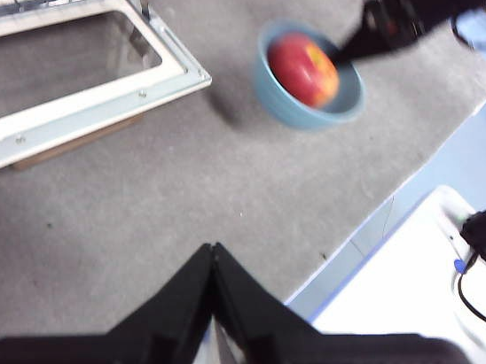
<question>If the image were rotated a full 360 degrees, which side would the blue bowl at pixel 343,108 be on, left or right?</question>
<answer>right</answer>
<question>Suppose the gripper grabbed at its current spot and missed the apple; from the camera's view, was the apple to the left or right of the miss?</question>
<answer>right</answer>
